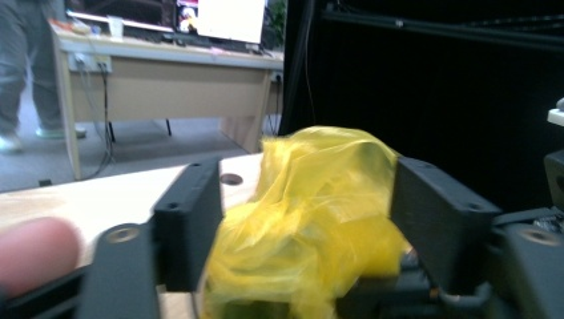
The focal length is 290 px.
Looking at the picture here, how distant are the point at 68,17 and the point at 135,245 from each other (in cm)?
202.4

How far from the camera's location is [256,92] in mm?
2020

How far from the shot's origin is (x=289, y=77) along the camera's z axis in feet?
5.462

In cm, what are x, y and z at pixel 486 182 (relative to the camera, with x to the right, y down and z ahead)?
(77.4, 9.1, 107.6)

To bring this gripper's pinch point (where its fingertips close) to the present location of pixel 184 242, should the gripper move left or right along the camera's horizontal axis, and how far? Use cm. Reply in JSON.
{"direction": "left", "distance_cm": 3.4}

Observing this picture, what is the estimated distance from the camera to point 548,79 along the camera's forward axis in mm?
905

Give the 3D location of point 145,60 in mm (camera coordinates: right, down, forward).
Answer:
(-708, -516, 1502)

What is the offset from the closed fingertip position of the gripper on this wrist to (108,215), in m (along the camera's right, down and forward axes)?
(-0.273, 0.081, 0.323)

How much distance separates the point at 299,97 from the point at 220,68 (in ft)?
1.744

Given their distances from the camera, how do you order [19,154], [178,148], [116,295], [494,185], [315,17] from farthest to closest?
[178,148], [19,154], [315,17], [494,185], [116,295]

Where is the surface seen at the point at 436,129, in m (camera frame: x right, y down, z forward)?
(0.654, -0.122, 1.200)

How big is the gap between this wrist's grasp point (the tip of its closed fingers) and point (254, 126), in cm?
214.0

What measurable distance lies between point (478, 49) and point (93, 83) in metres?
1.678

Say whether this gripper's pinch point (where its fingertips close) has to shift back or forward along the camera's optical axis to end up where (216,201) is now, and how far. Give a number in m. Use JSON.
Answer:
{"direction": "back", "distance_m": 0.017}

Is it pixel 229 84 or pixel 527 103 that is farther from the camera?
pixel 229 84

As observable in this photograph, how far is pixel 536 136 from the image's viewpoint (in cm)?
94.4

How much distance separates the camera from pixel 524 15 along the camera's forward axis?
0.856 metres

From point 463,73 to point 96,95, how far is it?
1.659m

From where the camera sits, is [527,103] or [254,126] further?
[254,126]

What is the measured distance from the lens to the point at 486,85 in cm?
103.8

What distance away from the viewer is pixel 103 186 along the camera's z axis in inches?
19.67

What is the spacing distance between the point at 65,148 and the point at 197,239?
2199mm

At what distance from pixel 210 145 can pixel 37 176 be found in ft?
3.568

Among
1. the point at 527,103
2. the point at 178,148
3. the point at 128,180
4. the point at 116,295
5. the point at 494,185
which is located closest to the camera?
the point at 116,295

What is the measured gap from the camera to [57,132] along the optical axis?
6.193ft

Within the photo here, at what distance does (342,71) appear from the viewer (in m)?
1.491

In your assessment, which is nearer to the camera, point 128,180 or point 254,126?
point 128,180
